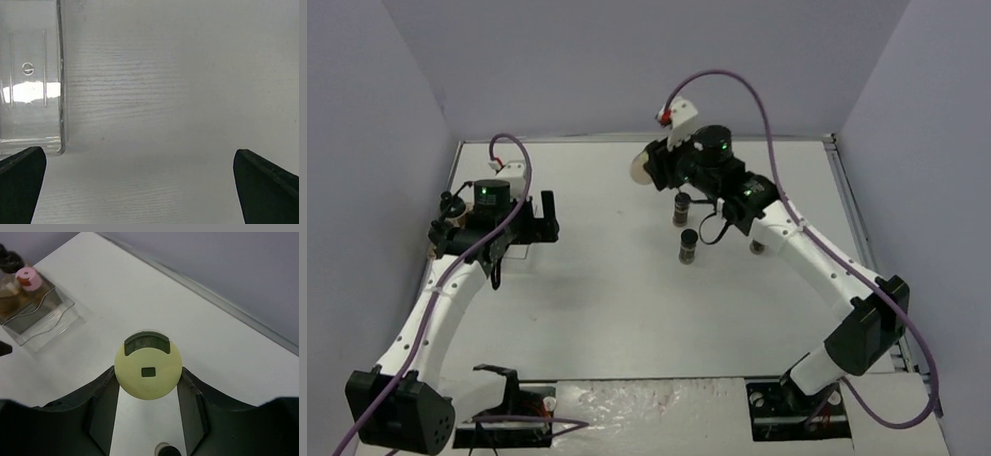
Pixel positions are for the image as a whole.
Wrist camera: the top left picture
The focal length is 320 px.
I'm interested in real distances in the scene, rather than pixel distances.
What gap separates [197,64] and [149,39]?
5.7 cm

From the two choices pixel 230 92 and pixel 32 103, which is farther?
pixel 230 92

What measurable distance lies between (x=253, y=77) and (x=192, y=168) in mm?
118

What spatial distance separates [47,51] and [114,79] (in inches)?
2.87

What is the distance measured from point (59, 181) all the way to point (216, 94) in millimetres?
185

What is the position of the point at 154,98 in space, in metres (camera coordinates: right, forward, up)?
(0.006, 0.332, 0.014)

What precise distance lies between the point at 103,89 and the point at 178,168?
0.369ft

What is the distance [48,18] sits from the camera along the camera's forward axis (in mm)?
320

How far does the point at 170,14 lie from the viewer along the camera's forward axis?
0.34m

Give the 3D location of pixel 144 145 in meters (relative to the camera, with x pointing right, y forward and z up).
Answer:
(-0.005, 0.330, -0.034)

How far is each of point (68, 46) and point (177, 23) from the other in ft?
0.38

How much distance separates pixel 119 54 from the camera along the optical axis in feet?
1.08

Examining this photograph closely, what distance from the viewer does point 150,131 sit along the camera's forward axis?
1.086ft

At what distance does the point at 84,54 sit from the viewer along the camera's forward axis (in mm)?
324

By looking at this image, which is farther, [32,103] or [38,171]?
[32,103]

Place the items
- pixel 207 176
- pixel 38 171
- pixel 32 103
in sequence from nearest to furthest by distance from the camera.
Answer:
pixel 38 171 < pixel 32 103 < pixel 207 176

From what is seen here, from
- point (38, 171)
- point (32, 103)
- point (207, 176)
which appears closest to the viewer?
point (38, 171)

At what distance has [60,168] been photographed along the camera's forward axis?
1.048ft

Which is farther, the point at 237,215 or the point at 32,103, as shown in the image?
the point at 237,215

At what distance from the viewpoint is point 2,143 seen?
0.31m

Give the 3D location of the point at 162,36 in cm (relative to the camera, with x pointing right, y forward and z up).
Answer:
(1.3, 33.4, 7.9)

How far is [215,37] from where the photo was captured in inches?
13.42

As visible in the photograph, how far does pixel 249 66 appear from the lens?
0.34 m
